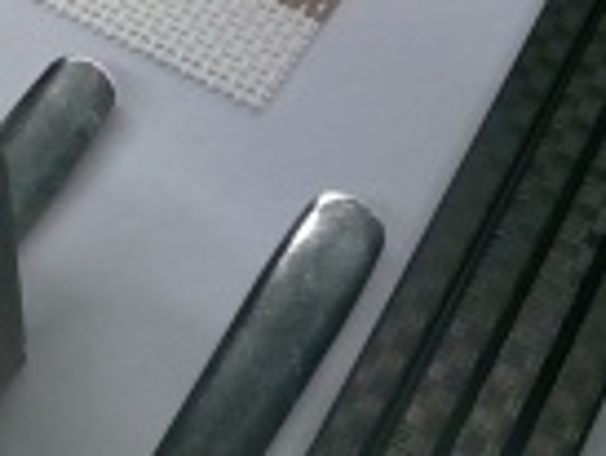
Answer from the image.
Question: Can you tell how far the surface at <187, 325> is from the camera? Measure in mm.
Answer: 105mm

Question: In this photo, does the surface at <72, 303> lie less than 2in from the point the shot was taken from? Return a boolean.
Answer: false

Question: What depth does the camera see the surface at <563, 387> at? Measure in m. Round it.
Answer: 0.10m

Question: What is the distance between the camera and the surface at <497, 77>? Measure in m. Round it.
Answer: 0.12m

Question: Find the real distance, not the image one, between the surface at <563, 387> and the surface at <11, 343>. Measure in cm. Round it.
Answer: 6cm

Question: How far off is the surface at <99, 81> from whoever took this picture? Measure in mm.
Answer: 112mm

